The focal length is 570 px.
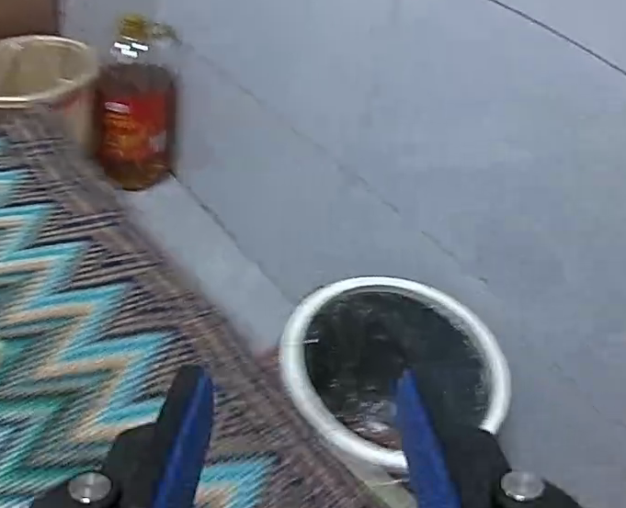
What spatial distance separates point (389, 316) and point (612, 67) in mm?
397

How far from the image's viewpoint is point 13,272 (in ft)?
1.015

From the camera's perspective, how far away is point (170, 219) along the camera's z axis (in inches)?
43.11

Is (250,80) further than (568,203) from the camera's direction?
Yes

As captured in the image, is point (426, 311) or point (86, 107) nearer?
point (426, 311)

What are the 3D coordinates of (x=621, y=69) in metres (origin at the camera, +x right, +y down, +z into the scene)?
(0.286, -0.168, 0.446)

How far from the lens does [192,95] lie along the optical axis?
3.406 ft

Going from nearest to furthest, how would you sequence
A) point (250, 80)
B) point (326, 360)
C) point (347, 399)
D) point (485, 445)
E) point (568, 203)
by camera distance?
1. point (485, 445)
2. point (568, 203)
3. point (326, 360)
4. point (347, 399)
5. point (250, 80)

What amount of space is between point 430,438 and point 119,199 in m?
0.323

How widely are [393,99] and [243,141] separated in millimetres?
356

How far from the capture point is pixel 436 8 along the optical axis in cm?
57.9

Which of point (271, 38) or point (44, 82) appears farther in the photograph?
point (44, 82)

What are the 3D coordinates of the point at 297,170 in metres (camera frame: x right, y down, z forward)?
(-0.024, -0.129, 0.870)

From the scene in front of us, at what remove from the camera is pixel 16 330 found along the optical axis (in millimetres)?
282

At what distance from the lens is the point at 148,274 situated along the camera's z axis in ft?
1.087

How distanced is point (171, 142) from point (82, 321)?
0.910m

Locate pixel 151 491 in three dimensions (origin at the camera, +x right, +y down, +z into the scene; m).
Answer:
(-0.024, 0.036, 0.077)

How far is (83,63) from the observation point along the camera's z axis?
3.149 ft

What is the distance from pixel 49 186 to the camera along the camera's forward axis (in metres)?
0.366

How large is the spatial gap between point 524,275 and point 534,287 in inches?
0.75

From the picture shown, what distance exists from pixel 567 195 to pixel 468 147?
131 mm

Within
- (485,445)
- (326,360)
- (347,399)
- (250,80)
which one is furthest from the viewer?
(250,80)

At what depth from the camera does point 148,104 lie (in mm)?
1017
